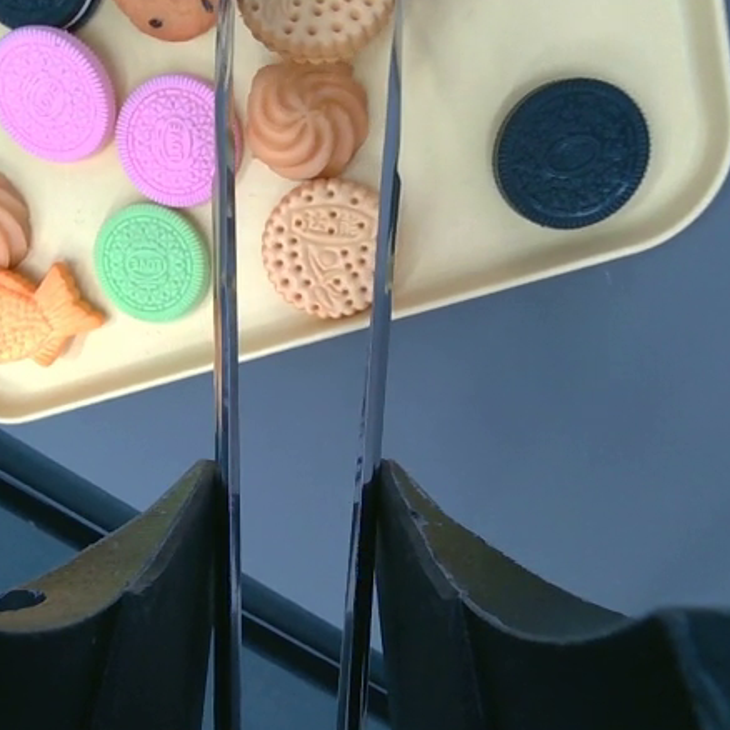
Operator: Ranked by vertical place in the image, with rank 1 nearest the top edge, which of the dotted cookie located at column 305, row 19 or the orange cookie located at column 320, row 232 has the lower-numbered rank?
Robot: the dotted cookie
Operator: Which has less clearance from the photo's top edge, the dotted cookie located at column 305, row 19 or the orange cookie located at column 320, row 232?
Robot: the dotted cookie
